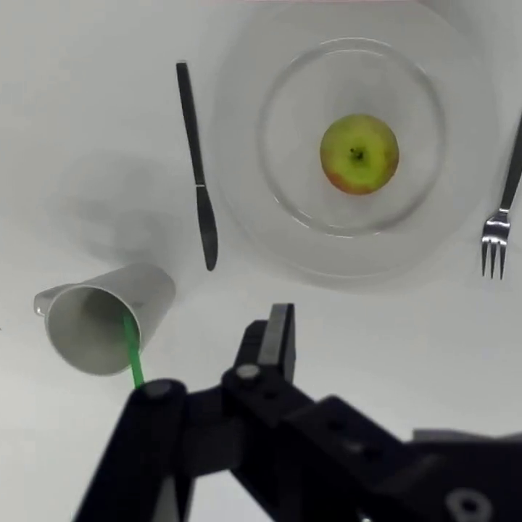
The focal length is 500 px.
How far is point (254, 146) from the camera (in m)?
0.466
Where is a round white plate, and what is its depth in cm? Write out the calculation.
Pixel: (328, 60)
Endpoints: (212, 142), (494, 137)
Size in the image = sqrt((494 - 212)**2 + (142 - 137)**2) = 282 px
Real size ~ 25.8 cm
Depth = focal length * real size / size in the image = 500 * 25.8 / 282 = 45.7 cm
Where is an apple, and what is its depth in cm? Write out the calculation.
Pixel: (357, 142)
Endpoints: (359, 114), (359, 194)
Size in the image = 194 - 114 = 80 px
Real size ~ 6.5 cm
Depth = focal length * real size / size in the image = 500 * 6.5 / 80 = 40.6 cm
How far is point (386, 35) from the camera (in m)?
0.429
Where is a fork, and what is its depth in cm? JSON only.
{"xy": [496, 229], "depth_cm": 48.2}
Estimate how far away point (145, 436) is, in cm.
9.3
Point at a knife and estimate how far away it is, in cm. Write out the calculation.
Pixel: (203, 204)
Endpoints: (179, 62), (214, 266)
Size in the image = sqrt((214 - 179)**2 + (266 - 62)**2) = 207 px
Real size ~ 20.0 cm
Depth = focal length * real size / size in the image = 500 * 20.0 / 207 = 48.3 cm
